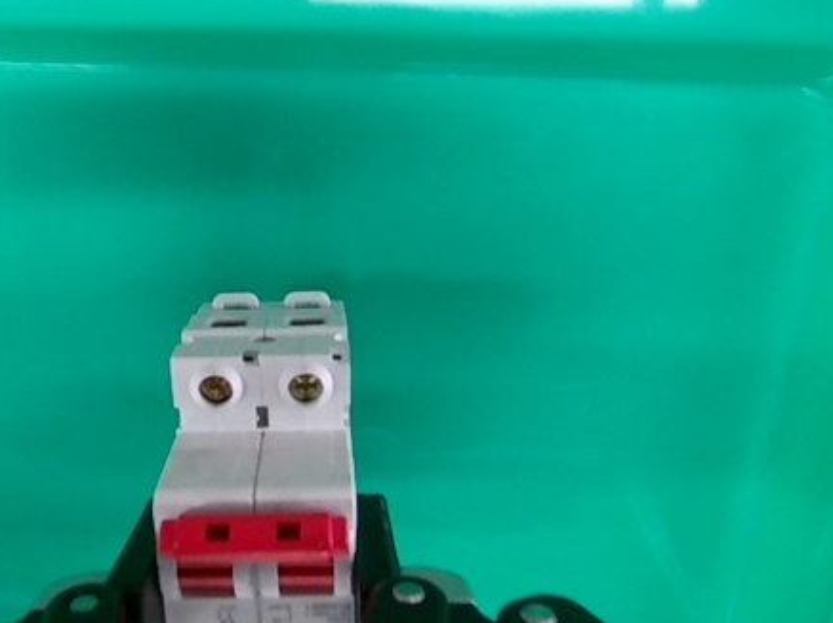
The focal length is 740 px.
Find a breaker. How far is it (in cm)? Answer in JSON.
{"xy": [256, 490], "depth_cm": 13.3}
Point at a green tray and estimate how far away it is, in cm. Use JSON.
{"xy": [603, 206], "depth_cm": 19.7}
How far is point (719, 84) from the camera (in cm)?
18.3
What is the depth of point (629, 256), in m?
0.201
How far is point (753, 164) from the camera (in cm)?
19.1
